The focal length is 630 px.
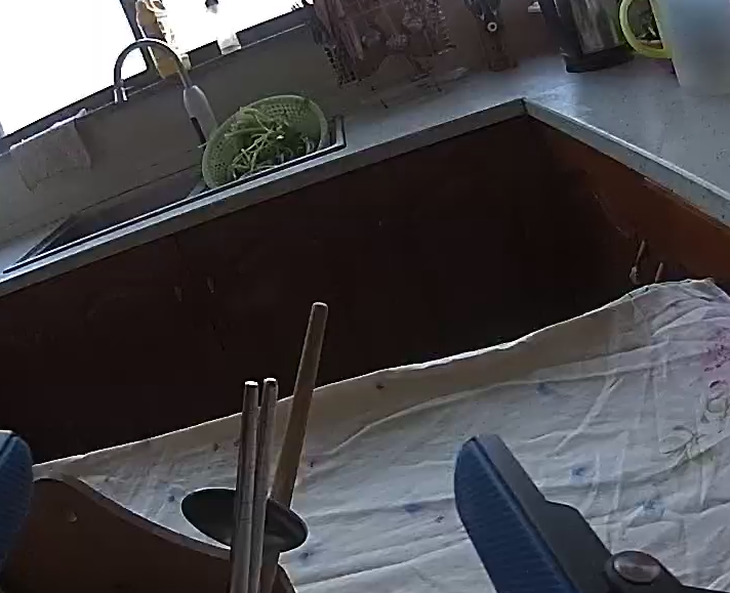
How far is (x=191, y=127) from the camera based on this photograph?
160.0 cm

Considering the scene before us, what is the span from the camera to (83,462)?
1.663 feet

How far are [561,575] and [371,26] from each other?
4.784 feet

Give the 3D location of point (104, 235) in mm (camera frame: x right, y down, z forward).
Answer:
(-537, -127, 1224)

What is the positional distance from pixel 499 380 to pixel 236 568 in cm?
33.6

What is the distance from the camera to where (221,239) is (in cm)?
118.1

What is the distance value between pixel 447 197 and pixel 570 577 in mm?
1118

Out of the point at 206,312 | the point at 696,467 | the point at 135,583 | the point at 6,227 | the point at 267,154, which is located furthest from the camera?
the point at 6,227

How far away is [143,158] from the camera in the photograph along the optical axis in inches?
64.18

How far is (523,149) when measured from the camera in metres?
1.133

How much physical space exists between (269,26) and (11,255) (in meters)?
0.959

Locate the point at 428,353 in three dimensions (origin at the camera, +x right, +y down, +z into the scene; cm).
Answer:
(13.2, 11.8, 130.2)

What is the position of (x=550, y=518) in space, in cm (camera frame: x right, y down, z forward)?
(3.0, 3.5, 9.3)

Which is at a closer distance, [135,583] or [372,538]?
[135,583]

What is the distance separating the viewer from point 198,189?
55.74 inches

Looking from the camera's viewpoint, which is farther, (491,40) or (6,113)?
(6,113)

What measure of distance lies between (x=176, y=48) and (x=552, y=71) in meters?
0.928

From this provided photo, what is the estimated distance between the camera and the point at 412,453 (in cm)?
43.3

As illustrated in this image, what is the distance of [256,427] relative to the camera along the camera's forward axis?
0.468 ft

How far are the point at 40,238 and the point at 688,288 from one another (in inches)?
58.89

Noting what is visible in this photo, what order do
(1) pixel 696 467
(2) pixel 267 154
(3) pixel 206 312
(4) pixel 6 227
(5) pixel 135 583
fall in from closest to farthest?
(5) pixel 135 583
(1) pixel 696 467
(3) pixel 206 312
(2) pixel 267 154
(4) pixel 6 227

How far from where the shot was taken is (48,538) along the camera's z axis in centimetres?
19.8

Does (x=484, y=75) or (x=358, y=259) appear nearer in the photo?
(x=358, y=259)
